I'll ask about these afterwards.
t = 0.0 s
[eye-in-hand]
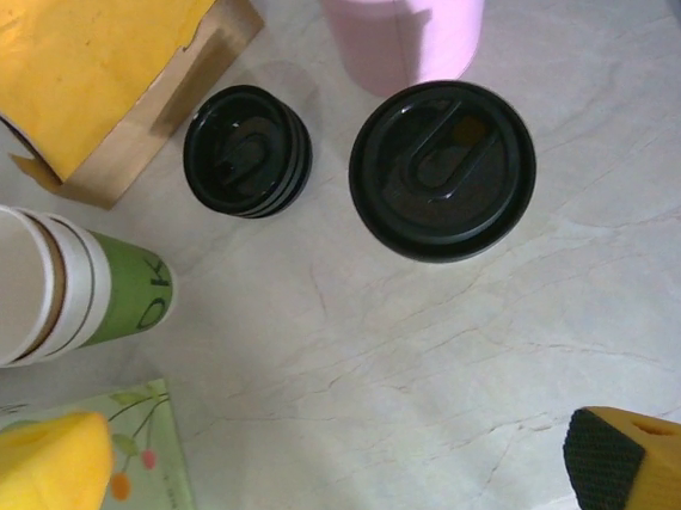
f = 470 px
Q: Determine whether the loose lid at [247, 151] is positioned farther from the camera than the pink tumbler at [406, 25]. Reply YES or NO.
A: YES
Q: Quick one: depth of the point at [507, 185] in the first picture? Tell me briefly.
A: Approximately 21.0 cm.
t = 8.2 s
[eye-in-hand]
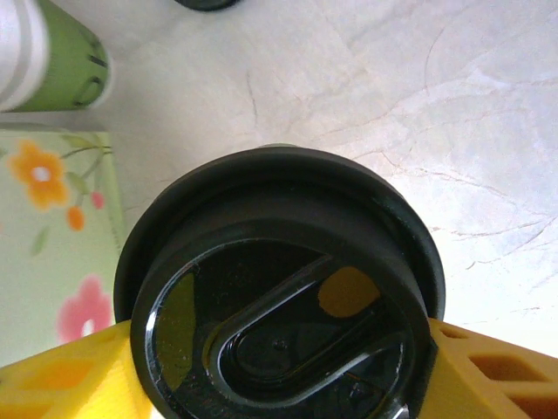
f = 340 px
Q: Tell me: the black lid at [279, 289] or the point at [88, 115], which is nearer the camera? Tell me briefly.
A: I'd say the black lid at [279, 289].
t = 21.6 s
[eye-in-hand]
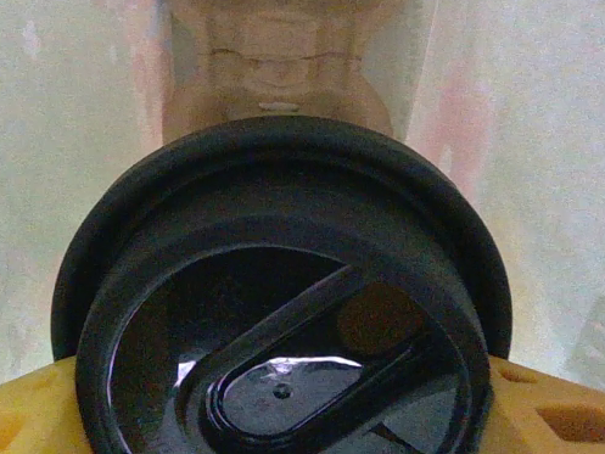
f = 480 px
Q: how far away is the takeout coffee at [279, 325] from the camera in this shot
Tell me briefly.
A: Close to 7.9 cm.
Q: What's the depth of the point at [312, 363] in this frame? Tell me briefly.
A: It's roughly 8.4 cm from the lens.
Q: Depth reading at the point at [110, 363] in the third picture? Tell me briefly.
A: Approximately 7.6 cm.
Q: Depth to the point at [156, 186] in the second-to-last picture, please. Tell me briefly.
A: Roughly 29.9 cm from the viewpoint.
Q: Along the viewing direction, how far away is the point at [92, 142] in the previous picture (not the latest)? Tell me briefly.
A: Roughly 26.6 cm from the viewpoint.
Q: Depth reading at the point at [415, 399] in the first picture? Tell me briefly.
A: 32.8 cm or so.
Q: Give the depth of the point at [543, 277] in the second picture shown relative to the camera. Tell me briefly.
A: The point at [543, 277] in the second picture shown sits about 29.8 cm away.
